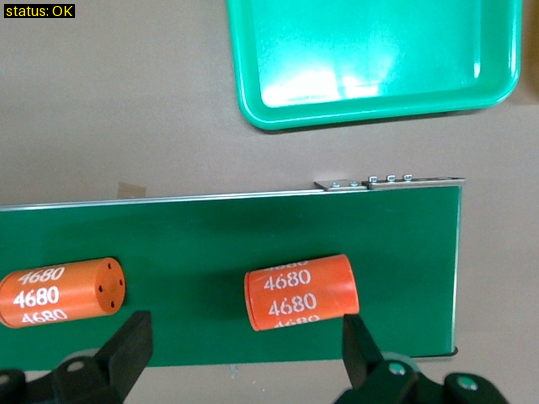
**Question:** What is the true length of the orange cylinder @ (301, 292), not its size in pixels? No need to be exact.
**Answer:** End to end, the orange cylinder @ (301, 292) spans about 8 cm.

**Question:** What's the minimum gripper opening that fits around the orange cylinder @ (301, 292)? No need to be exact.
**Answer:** The orange cylinder @ (301, 292) is approximately 4 cm in width.

